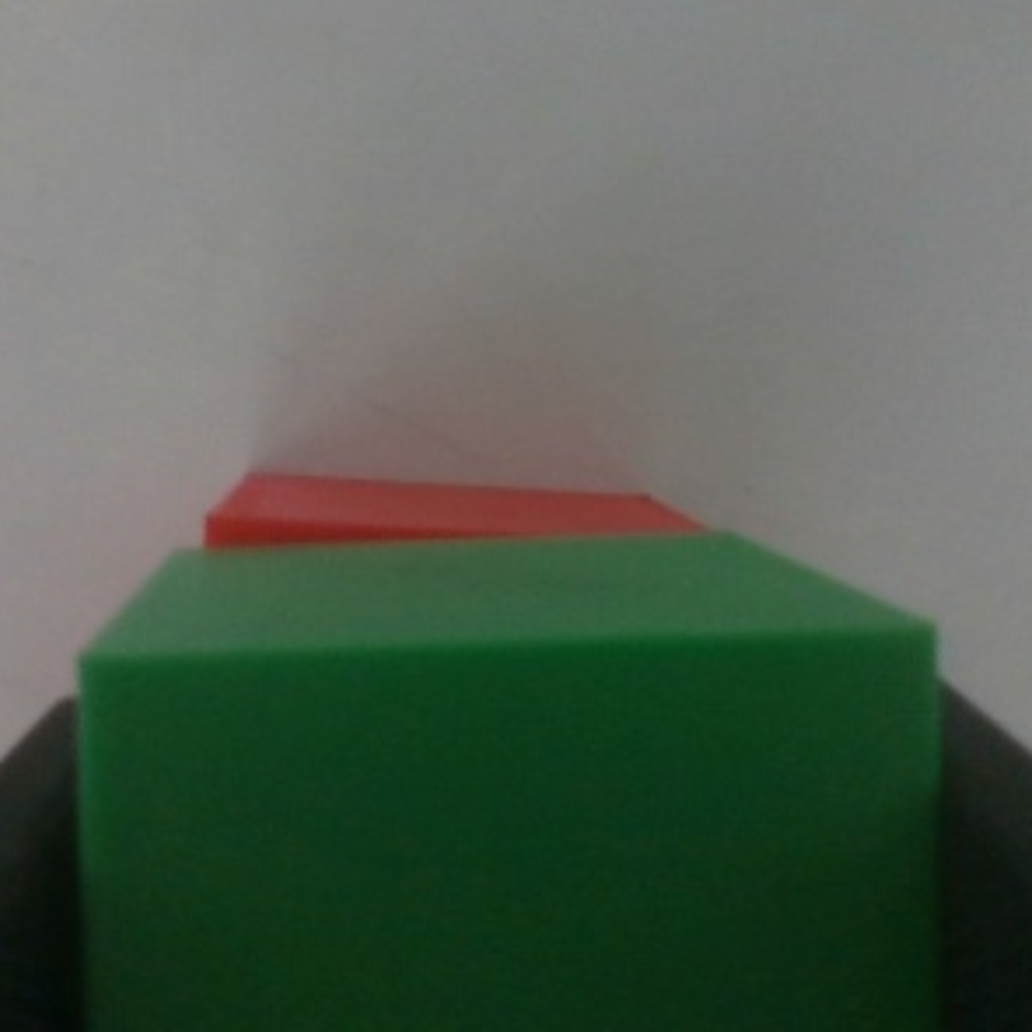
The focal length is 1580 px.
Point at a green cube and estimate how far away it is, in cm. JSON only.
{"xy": [512, 781], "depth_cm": 9.3}
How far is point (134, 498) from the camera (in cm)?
18.0
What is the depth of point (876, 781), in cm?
9.6
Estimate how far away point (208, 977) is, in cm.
9.2
